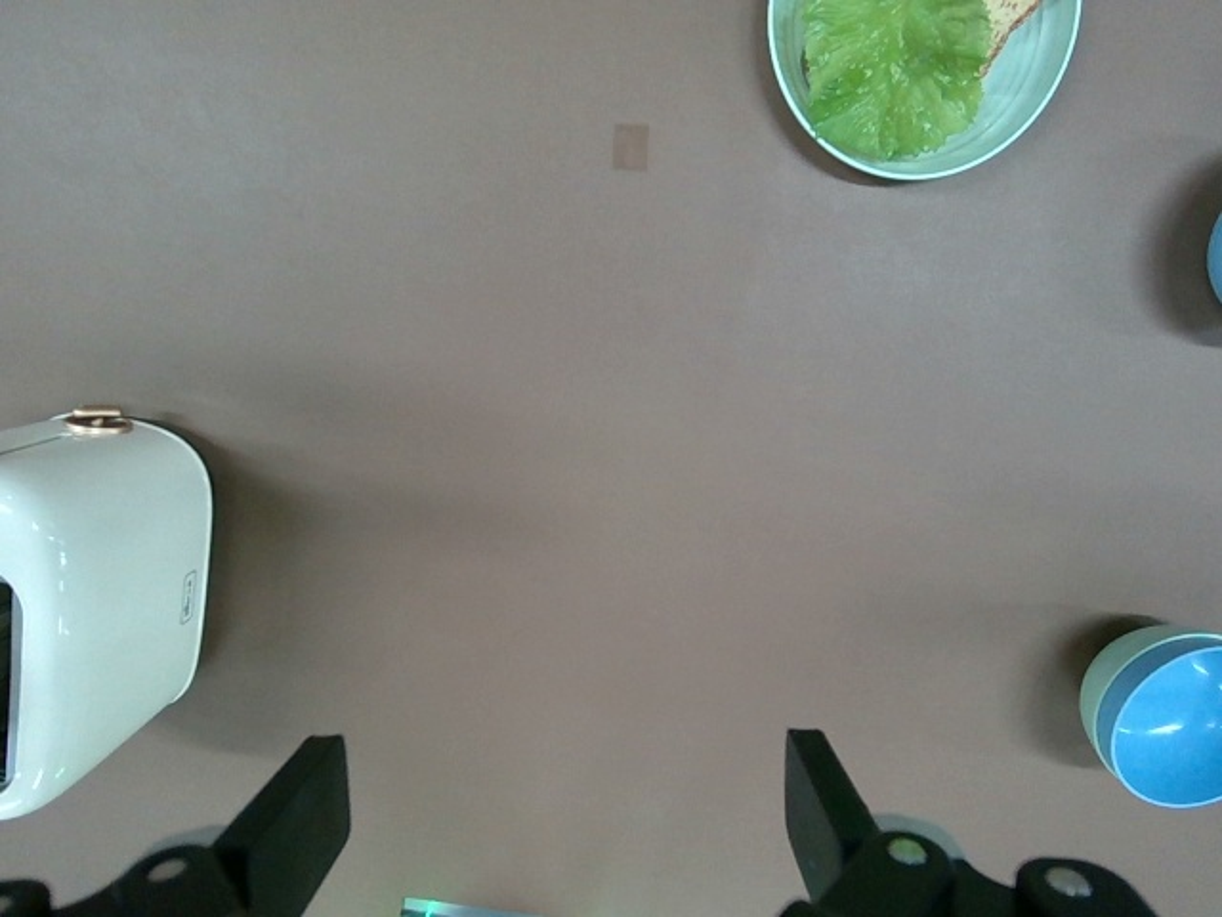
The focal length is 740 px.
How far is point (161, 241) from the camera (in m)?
0.52
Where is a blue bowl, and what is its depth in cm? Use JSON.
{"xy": [1171, 725], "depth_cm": 57.1}
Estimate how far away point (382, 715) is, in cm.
60.6
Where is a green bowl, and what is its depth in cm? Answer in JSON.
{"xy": [1106, 692], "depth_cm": 54.4}
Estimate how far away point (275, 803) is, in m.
0.12
